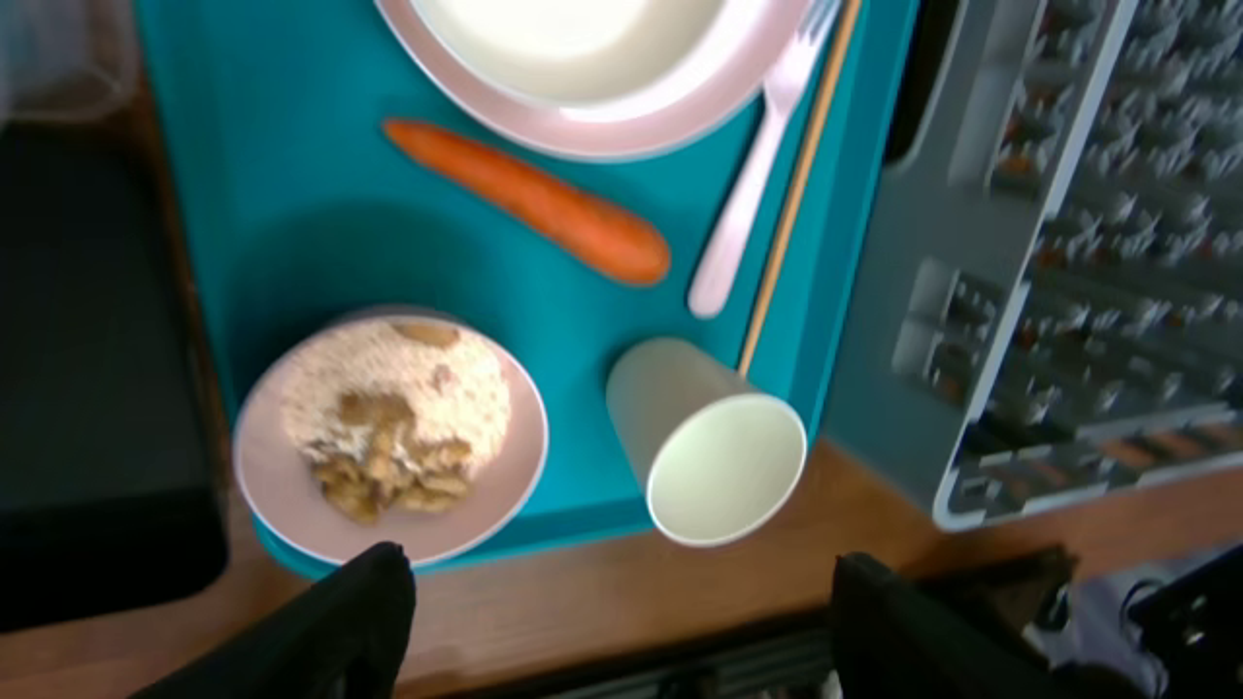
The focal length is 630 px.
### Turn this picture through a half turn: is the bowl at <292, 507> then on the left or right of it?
Right

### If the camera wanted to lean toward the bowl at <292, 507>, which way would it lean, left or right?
Left

